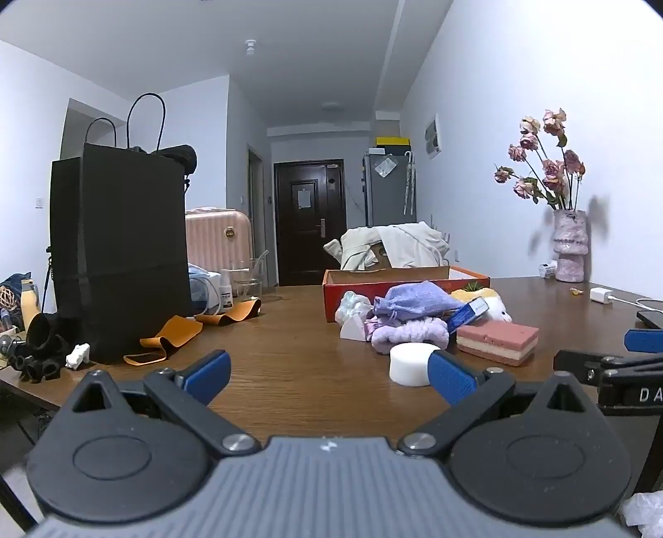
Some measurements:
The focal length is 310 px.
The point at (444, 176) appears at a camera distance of 232.0 centimeters.
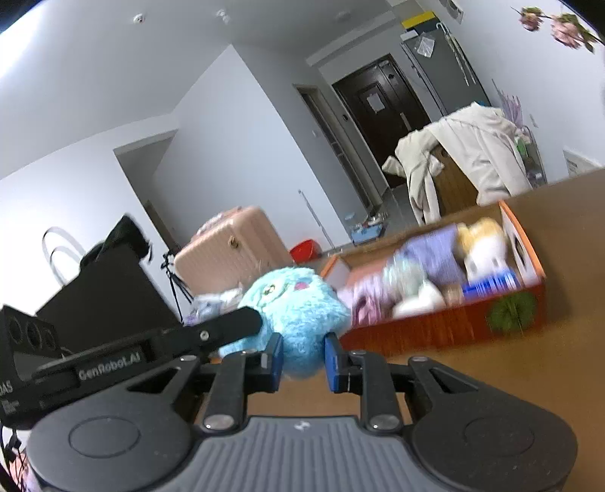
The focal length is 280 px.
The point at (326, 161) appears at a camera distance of 309.3 centimeters.
